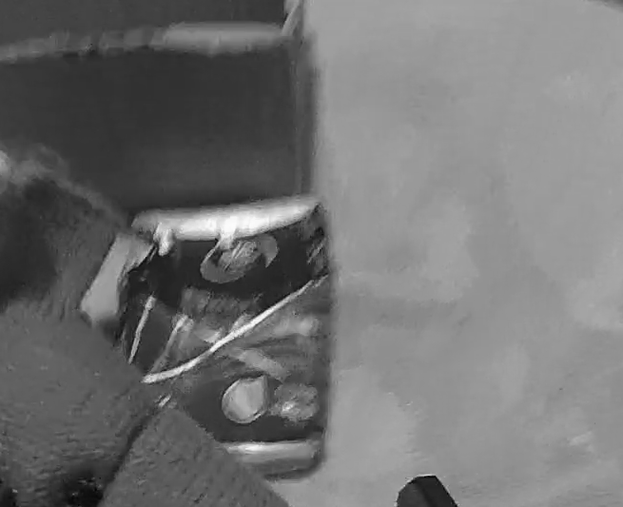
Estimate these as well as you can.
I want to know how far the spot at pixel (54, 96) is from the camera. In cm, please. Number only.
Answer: 13.9
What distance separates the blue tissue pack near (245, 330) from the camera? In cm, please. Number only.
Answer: 14.0
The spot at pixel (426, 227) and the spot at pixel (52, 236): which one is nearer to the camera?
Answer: spot at pixel (52, 236)
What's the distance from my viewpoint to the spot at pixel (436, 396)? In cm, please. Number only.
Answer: 15.4
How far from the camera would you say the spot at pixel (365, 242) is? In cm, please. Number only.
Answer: 18.5
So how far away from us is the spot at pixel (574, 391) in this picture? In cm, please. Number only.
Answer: 15.6
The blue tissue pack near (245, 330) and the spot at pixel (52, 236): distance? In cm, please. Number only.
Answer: 5.1
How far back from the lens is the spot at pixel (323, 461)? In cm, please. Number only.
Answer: 14.3
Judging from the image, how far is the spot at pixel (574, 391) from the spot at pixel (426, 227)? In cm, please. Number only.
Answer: 7.0
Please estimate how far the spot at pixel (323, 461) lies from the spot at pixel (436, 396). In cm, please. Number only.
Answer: 3.6
